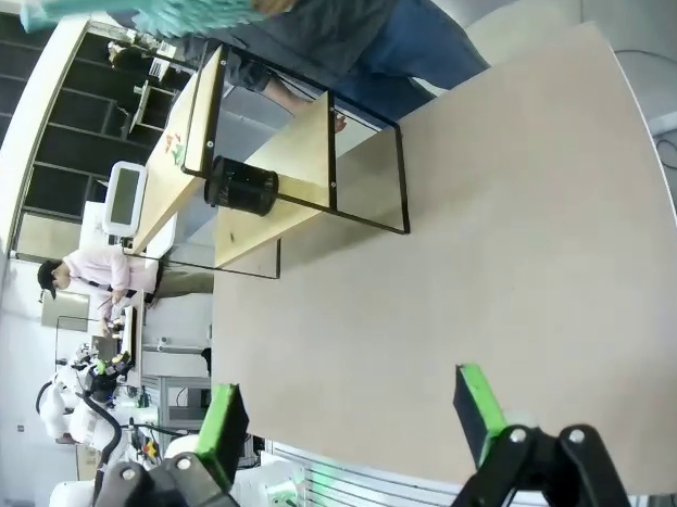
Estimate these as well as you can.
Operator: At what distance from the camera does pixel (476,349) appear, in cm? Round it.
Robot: 49
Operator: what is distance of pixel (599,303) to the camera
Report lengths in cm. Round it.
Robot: 37
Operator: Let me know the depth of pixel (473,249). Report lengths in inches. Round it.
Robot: 21
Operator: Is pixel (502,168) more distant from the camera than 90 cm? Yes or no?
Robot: no
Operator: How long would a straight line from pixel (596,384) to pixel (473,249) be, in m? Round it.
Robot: 0.25
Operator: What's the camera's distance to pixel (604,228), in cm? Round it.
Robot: 38
